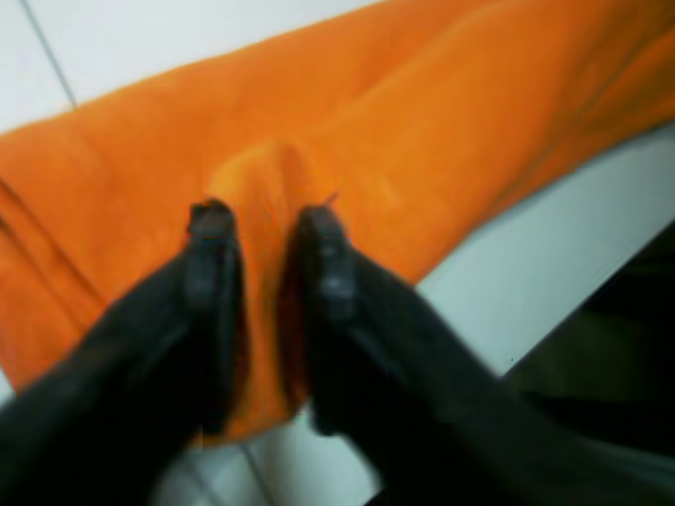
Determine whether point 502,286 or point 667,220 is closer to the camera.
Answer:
point 502,286
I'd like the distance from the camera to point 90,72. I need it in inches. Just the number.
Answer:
6.1
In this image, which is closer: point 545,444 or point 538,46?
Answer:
point 545,444
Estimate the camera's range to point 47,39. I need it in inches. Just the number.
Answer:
5.9
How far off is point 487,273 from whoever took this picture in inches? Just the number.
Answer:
9.8
